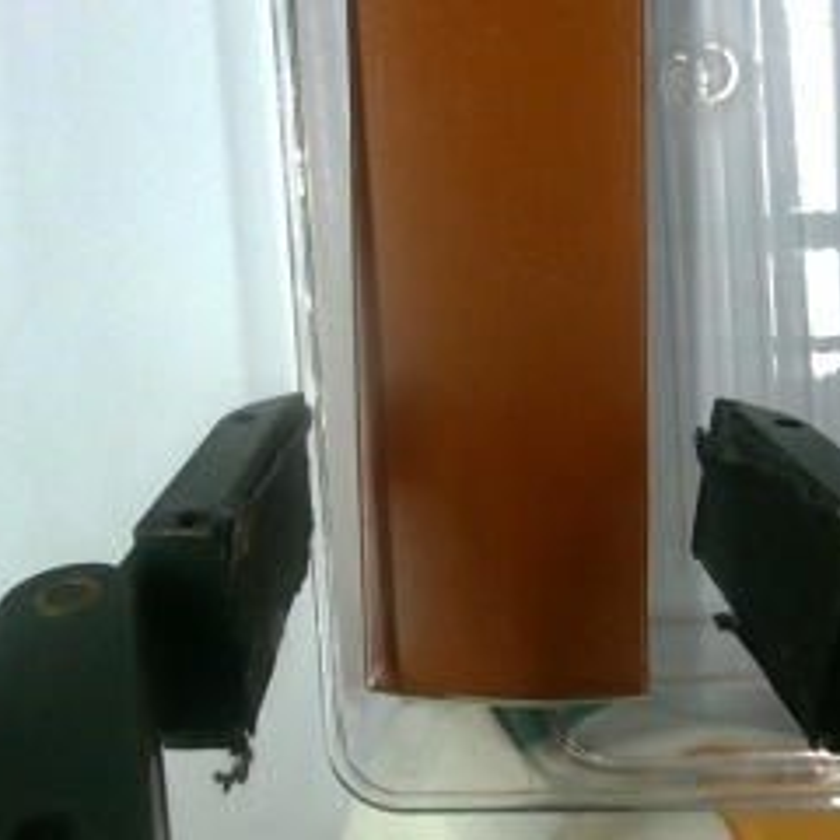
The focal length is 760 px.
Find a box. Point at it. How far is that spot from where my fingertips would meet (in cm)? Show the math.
Where the fingertips would meet: at (489, 463), depth ≈ 11.2 cm
Box: at (502, 351), depth ≈ 12.1 cm
Ahead = object depth − fingertip depth = 12.1 − 11.2 = 0.9 cm
Right of the fingertips ≈ 0.3 cm
Down from the fingertips ≈ -1.7 cm
Distance = √(ahead² + right² + down²) = √(0.9² + 0.3² + (-1.7)²) = 1.9 cm
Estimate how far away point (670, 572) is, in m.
0.187
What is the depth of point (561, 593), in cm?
12.4
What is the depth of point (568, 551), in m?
0.123
